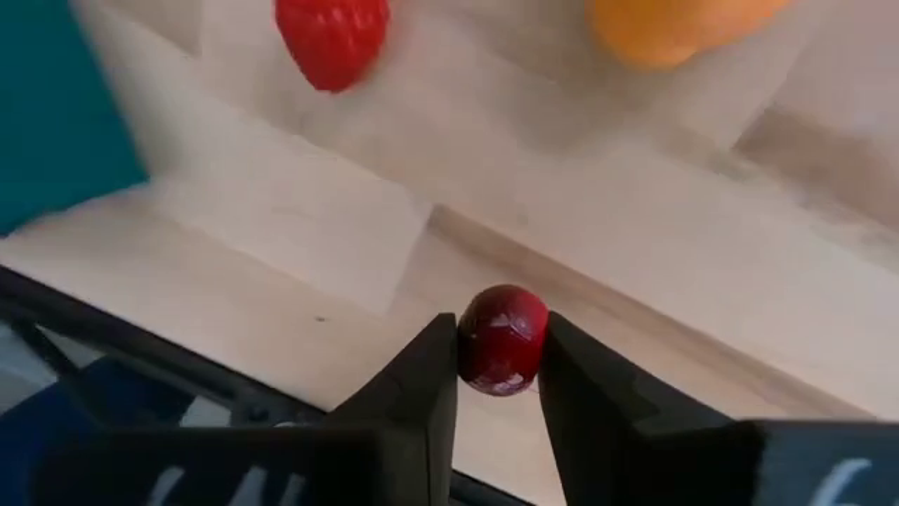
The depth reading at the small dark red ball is 85 mm.
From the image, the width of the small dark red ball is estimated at 17 mm.
